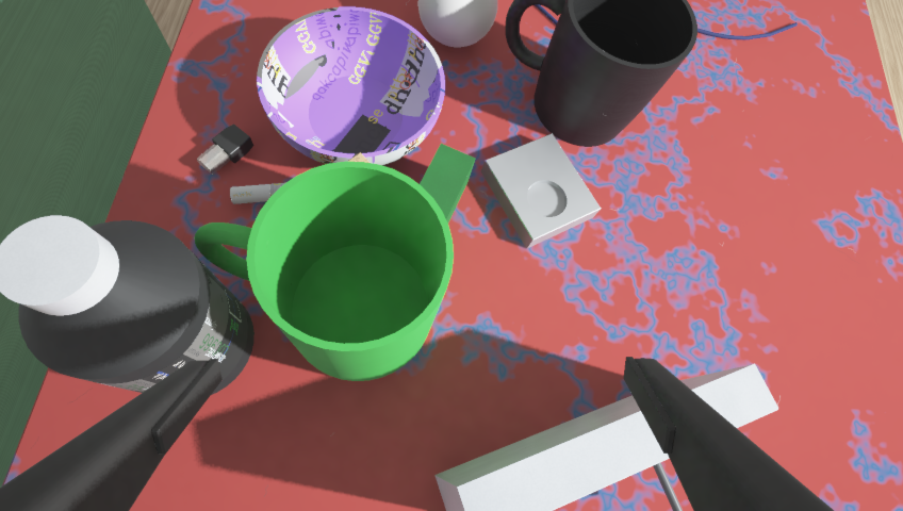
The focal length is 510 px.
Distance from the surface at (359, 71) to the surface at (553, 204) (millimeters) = 164
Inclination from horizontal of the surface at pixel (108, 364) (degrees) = 55
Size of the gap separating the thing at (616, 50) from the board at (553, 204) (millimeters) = 9
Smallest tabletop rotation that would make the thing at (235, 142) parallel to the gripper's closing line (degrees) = 52
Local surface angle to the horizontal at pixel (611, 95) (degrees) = 89
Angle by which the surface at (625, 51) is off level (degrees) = 86
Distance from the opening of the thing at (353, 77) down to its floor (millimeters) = 36
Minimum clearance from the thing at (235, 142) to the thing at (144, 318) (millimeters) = 73
